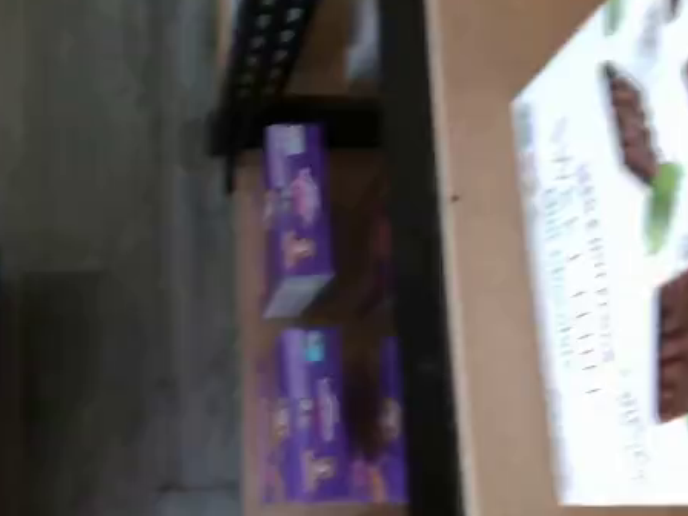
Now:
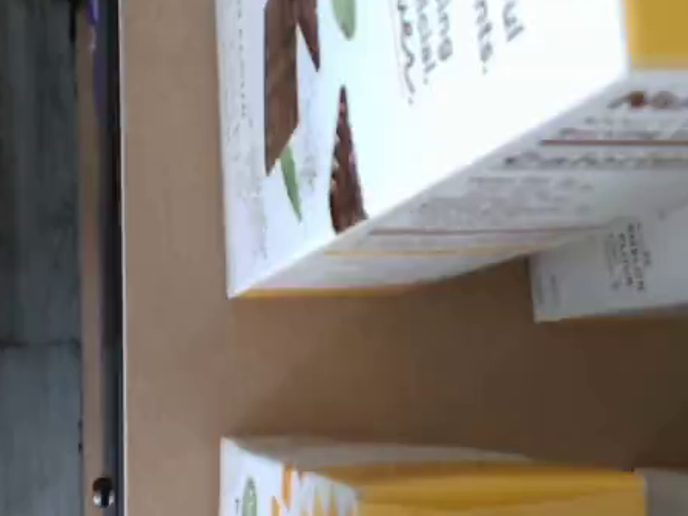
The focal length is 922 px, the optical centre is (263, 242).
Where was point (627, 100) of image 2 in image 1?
out of view
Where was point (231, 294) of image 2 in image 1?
[566, 502]
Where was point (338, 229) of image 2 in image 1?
out of view
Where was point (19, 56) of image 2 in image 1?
[179, 212]
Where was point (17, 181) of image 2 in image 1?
[177, 329]
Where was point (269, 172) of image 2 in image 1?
[665, 421]
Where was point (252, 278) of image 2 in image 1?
[617, 499]
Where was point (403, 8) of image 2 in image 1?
out of view
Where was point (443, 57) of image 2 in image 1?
out of view
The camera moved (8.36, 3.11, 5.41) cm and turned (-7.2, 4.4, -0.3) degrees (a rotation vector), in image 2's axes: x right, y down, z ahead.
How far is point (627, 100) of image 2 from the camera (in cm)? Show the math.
Match in image 1: out of view, so can't triangulate
Depth ≈ 8.2 cm
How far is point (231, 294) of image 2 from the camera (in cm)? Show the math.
Match in image 1: (566, 502)
Lens distortion: small
Without the rotation = (566, 502) rotated by (7.2, -4.4, 0.3) degrees = (481, 378)
Shift in x = 481 − 231 = 250 px
Pixels from centre = 481 − 263 = 218 px
Depth = (focal length × move right − pixels from centre × move ahead) ÷ shift = (922 × 8.36 − 218 × 5.41) ÷ 250 = (7707.92 − 1179.38) ÷ 250 = 6528.54 ÷ 250 = 26.1 cm
